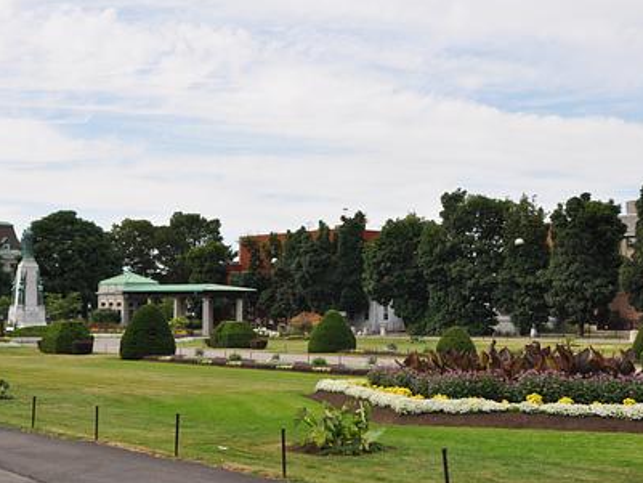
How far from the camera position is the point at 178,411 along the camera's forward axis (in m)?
22.6

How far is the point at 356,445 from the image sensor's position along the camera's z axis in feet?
48.5

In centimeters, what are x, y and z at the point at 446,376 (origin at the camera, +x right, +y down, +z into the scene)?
(283, 305, 2096)

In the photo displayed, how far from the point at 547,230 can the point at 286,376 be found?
155ft

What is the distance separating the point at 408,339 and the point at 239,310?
14.3 metres

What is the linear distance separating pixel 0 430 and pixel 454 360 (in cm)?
1035

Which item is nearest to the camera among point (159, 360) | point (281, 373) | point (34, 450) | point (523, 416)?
point (34, 450)

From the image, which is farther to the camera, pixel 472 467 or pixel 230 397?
pixel 230 397

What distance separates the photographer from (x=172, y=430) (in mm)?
18252

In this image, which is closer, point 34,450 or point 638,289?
point 34,450

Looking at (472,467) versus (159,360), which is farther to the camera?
(159,360)

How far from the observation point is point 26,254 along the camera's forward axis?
78.7 metres

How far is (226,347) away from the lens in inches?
2243

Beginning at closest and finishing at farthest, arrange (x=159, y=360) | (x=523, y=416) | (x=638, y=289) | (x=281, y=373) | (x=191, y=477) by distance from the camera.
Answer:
(x=191, y=477) < (x=523, y=416) < (x=281, y=373) < (x=159, y=360) < (x=638, y=289)

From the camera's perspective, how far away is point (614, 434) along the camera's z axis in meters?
17.6

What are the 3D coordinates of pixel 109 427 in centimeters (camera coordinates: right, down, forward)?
(-424, 372, 1858)

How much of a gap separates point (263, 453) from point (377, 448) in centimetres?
186

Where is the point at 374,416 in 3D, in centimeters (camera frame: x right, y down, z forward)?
(116, 383, 2034)

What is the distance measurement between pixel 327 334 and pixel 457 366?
96.1 feet

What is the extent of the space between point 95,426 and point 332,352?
34.3 metres

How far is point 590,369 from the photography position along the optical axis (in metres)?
20.4

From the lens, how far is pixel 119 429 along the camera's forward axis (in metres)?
18.4

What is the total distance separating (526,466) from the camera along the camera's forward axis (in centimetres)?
1388
